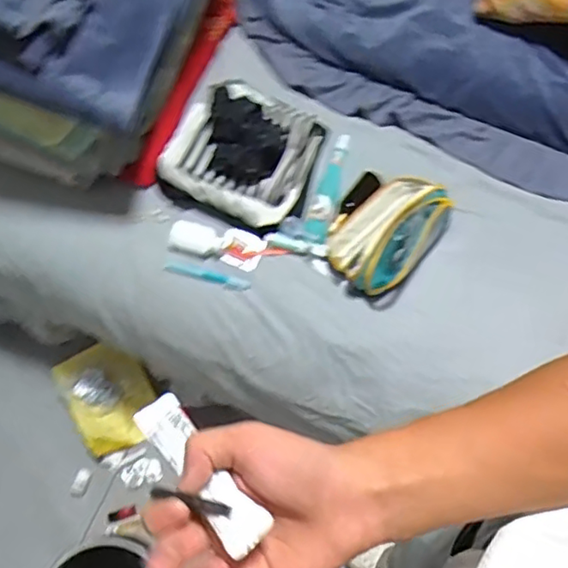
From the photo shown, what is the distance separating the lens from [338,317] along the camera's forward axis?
1002mm

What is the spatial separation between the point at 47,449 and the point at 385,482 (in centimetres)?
124.9

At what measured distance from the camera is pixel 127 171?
105.9 cm

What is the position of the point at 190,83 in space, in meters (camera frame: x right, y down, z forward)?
(-0.187, -0.402, 1.202)

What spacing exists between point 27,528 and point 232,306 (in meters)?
0.784

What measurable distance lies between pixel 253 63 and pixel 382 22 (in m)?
0.276

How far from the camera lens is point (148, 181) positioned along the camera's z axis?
1080mm

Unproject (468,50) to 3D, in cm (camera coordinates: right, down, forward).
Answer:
(34.7, -44.1, 112.9)

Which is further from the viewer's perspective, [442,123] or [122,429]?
[122,429]

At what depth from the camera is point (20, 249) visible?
3.523ft

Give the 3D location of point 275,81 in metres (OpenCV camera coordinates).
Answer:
(-0.017, -0.409, 1.212)

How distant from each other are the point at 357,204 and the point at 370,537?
0.806 metres

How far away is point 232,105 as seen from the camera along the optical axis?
1007mm

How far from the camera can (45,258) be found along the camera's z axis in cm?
106.5

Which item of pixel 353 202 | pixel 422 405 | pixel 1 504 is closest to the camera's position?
pixel 422 405

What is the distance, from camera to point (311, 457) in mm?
343

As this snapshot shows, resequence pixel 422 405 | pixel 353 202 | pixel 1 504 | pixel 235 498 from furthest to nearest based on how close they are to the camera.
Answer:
pixel 1 504 → pixel 353 202 → pixel 422 405 → pixel 235 498

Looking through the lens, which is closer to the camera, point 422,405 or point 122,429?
point 422,405

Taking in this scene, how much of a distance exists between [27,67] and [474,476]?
800mm

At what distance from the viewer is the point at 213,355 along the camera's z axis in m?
1.037

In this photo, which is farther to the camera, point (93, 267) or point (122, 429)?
point (122, 429)

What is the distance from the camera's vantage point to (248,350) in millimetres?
1013

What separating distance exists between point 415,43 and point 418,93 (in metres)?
0.093
